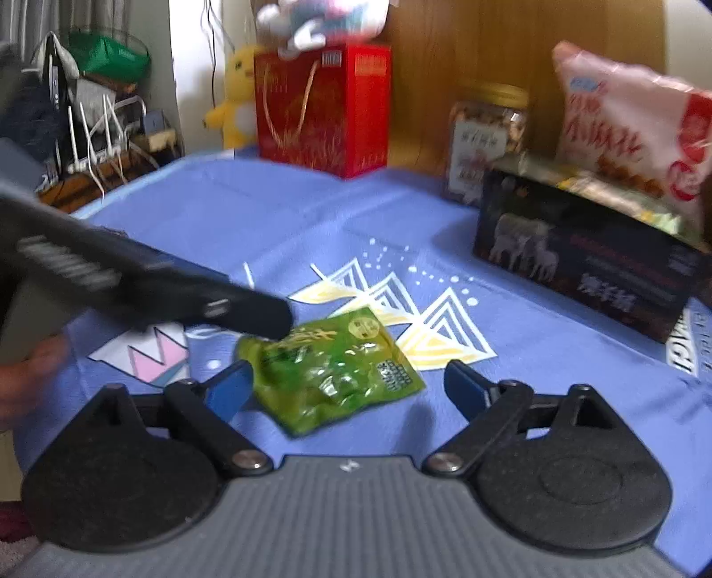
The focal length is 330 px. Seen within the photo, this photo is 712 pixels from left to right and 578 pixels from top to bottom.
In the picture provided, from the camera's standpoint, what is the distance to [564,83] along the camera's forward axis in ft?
0.896

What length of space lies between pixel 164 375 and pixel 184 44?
0.800m

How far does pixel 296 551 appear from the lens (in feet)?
0.116

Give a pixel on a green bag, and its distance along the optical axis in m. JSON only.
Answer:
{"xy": [109, 55], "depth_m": 0.530}

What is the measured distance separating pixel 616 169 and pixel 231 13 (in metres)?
0.848

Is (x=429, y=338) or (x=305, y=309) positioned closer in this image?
(x=429, y=338)

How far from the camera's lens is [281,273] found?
0.829 feet

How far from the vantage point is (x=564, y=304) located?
0.220 metres

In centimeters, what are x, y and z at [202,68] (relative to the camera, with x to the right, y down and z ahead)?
(-36.2, -54.4, 64.1)

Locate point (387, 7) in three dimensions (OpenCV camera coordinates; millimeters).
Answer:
(58, -405, 355)

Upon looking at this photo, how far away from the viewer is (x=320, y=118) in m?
0.425

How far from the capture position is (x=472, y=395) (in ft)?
0.330

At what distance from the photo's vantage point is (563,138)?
0.993 ft

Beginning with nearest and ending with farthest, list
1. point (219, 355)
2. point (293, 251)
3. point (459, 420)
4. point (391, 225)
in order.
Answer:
point (459, 420) < point (219, 355) < point (293, 251) < point (391, 225)

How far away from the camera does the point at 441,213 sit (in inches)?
13.83

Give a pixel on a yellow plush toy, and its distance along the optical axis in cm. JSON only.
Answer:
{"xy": [235, 95], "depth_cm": 51.4}

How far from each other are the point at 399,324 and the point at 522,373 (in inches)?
3.26

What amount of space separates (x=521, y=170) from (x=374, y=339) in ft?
0.587

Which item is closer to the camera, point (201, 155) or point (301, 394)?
point (301, 394)
